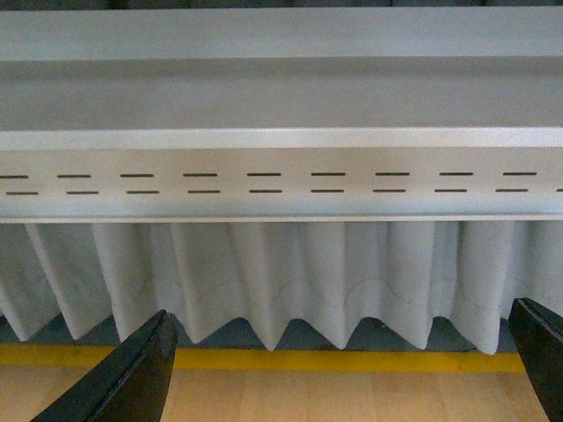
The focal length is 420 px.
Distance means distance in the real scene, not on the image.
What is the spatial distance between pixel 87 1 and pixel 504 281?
729mm

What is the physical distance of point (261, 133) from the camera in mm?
423

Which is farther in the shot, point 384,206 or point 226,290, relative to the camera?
point 226,290

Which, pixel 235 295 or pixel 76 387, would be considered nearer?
pixel 76 387

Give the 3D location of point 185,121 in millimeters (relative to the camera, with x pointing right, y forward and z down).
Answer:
(-98, 426, -91)

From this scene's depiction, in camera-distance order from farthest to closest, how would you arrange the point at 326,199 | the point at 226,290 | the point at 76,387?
the point at 226,290
the point at 326,199
the point at 76,387

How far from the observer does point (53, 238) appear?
722 mm

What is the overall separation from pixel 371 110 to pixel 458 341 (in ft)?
1.82

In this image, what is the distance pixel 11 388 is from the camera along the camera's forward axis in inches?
29.07

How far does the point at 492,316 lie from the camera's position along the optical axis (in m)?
0.64

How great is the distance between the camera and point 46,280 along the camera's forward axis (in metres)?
0.75

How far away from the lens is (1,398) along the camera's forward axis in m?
0.72

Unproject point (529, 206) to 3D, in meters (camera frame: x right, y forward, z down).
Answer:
(0.365, 0.600, -0.006)

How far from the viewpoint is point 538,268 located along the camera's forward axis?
675 millimetres

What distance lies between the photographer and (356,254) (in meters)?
0.74

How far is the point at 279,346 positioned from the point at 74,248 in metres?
0.42

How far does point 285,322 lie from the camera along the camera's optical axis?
2.565 feet

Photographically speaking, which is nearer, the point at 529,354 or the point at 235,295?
the point at 529,354

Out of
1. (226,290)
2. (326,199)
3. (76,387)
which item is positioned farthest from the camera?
(226,290)

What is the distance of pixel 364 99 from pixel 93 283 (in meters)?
0.58

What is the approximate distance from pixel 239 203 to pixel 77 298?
1.099ft

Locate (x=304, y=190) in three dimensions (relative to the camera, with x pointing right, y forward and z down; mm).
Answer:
(35, 615, -31)

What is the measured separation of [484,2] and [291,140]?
0.32 metres
